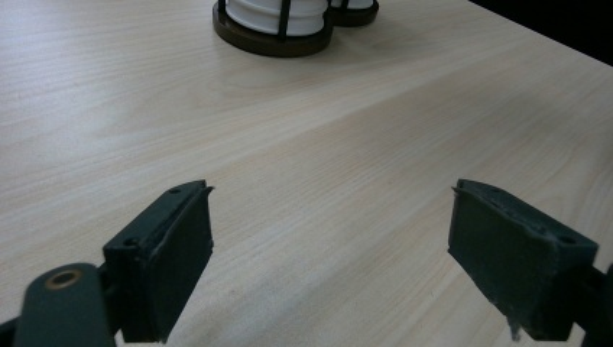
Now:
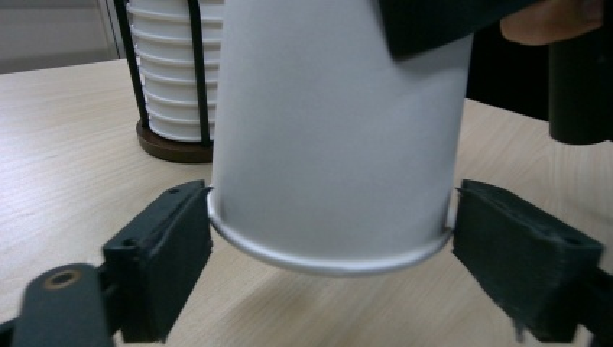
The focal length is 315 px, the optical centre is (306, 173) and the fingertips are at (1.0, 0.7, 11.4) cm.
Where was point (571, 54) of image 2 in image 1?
out of view
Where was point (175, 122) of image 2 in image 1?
[255, 8]
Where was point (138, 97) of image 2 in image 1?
out of view
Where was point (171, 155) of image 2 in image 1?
[246, 43]
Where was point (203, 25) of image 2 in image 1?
out of view
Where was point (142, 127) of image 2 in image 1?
[218, 12]
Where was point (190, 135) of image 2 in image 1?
[267, 25]
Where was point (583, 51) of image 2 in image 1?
out of view
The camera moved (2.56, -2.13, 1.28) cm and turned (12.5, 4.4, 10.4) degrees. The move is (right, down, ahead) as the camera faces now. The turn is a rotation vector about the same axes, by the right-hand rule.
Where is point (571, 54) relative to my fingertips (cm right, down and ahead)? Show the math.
In image 1: out of view, so can't triangulate
Depth by eye ~ 13.2 cm
Right of the camera = (x - centre x) * depth / focal length = (571 - 306) * 13.2 / 315 = 11.1 cm
Down from the camera = (y - centre y) * depth / focal length = (54 - 173) * 13.2 / 315 = -5.0 cm
From the fingertips = (right, down, depth) - fingertips = (11.1, -5.0, 13.2) - (1.0, 0.7, 11.4) = (10.1, -5.7, 1.8) cm
Between the fingers? no
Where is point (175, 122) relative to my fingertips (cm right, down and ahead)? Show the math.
In image 1: (255, 8)
Lens distortion: small
Without the rotation = (255, 8) rotated by (-12.5, -4.4, -10.4) degrees = (214, 98)
Disparity in x = 214 - 175 = 39 px
Pixels from centre = 214 - 306 = -92 px
Depth = (focal length * move right - pixels from centre * move ahead) / disparity = (315 * 2.56 - (-92) * 1.28) / 39 = (806.4 - (-117.76)) / 39 = 924.16 / 39 = 23.7 cm
Right of the camera = (x - centre x) * depth / focal length = (175 - 306) * 23.7 / 315 = -9.9 cm
Down from the camera = (y - centre y) * depth / focal length = (122 - 173) * 23.7 / 315 = -3.8 cm
From the fingertips = (right, down, depth) - fingertips = (-9.9, -3.8, 23.7) - (1.0, 0.7, 11.4) = (-10.9, -4.5, 12.3) cm
Between the fingers? no
